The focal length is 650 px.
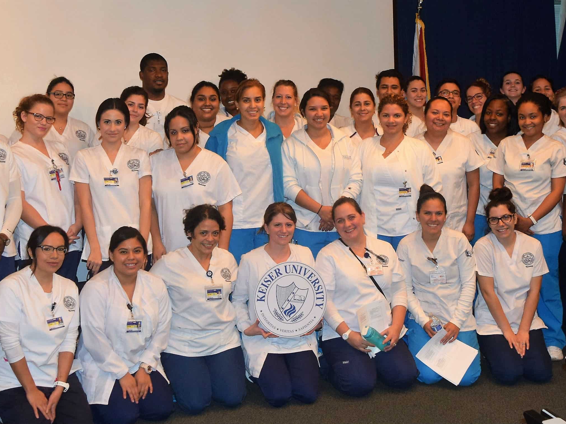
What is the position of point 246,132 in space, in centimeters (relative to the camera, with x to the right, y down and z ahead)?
(-23, -51, 415)

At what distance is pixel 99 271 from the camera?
3822mm

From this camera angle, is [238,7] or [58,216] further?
[238,7]

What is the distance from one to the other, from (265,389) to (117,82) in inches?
125

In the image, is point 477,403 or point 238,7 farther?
point 238,7

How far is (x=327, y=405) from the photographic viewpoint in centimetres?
344

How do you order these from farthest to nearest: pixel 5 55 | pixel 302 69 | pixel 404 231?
pixel 302 69 > pixel 5 55 > pixel 404 231

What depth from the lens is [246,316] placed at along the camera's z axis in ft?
12.1

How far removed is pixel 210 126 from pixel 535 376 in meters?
2.67

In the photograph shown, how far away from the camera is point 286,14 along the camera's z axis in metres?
6.14

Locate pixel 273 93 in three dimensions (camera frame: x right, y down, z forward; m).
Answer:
(-0.07, -0.83, 4.52)

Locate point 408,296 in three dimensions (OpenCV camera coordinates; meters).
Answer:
(0.75, 0.51, 3.83)

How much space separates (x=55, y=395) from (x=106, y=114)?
1598mm

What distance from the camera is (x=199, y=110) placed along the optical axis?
4.55 metres

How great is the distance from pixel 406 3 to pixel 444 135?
3183 mm

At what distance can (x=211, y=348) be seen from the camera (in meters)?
3.63

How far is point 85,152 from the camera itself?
3.89 meters

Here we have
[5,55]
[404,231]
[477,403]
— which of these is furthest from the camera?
[5,55]

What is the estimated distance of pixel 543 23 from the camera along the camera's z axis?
780cm

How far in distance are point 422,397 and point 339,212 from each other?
1.13 metres

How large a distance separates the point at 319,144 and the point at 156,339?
1596 mm

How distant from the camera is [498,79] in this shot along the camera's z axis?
7.75 m
